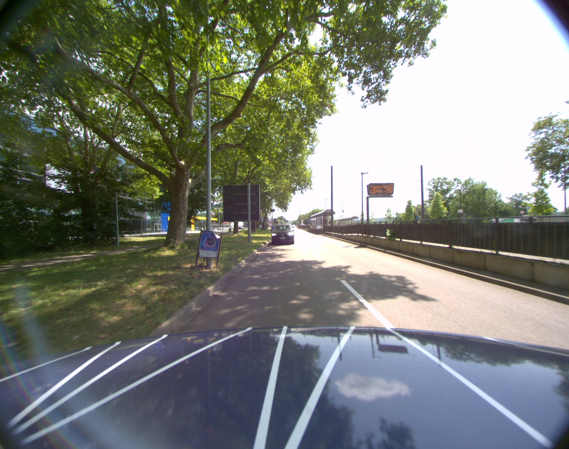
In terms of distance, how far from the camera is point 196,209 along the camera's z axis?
45329 mm

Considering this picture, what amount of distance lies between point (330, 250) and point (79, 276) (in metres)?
11.1

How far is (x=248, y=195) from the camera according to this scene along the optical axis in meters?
16.9

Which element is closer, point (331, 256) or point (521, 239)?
point (521, 239)

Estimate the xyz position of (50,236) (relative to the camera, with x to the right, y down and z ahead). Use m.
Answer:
(-16.96, 0.68, 14.40)

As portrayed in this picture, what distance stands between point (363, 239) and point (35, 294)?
1420 centimetres

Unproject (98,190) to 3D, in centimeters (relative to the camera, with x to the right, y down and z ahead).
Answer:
(-1608, -312, 1719)

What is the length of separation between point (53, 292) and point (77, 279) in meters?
1.20

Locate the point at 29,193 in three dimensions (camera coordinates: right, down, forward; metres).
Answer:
(-17.47, -2.29, 13.65)

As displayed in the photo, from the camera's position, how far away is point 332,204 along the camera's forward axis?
1005 inches

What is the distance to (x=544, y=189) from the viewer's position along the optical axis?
26.9 metres

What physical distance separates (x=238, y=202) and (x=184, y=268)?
1098cm

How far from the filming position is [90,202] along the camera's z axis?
1695 centimetres

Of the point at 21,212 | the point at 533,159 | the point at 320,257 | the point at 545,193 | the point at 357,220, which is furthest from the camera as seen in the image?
the point at 357,220

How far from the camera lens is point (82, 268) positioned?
7.48 metres

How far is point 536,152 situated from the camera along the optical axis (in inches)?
816

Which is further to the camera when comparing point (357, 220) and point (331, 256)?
point (357, 220)

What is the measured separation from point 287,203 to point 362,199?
4608 centimetres

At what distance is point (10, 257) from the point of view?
1165cm

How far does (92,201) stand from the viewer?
17122mm

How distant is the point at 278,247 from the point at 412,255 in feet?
28.4

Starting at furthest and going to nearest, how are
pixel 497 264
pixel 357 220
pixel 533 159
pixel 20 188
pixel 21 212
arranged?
pixel 357 220 → pixel 533 159 → pixel 20 188 → pixel 21 212 → pixel 497 264

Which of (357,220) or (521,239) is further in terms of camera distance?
(357,220)
